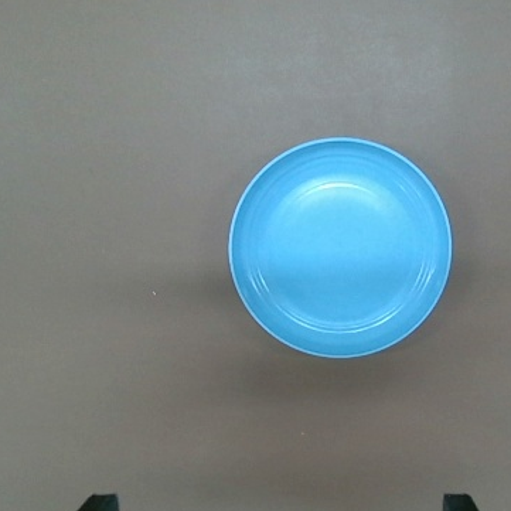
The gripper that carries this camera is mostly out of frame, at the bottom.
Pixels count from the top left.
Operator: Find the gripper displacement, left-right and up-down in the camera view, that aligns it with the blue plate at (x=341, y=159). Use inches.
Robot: right: 1.2 inches, then up: 6.1 inches
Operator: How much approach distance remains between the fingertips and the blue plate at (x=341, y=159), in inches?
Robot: about 13.0 inches
